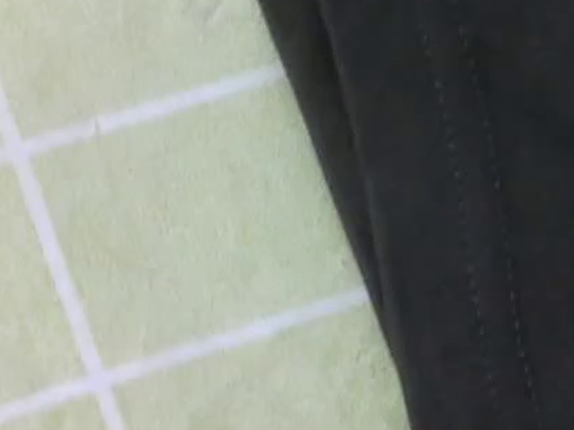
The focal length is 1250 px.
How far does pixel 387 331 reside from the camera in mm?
207

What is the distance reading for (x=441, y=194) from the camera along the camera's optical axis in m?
0.204

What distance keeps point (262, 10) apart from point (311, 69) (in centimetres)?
1.3

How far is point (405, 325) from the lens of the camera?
0.205 metres

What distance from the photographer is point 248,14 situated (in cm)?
20.5

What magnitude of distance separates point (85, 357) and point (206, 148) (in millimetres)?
39

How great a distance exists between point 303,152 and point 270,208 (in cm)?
1.1

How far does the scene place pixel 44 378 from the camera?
211mm

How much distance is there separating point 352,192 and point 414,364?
3.0 cm

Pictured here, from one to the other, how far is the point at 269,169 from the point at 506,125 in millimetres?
40

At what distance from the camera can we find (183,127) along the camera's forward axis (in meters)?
0.207

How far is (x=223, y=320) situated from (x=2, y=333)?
35 mm

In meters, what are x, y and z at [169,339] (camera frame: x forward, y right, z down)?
(0.210, -0.019, 0.020)

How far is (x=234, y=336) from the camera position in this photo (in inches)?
8.25

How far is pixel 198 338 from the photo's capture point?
0.210 m

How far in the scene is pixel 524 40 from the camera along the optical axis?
20.1 centimetres

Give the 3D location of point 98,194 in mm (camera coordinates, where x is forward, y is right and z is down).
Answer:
(208, -30, -3)

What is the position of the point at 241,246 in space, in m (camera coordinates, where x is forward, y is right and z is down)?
(0.208, -0.007, 0.005)
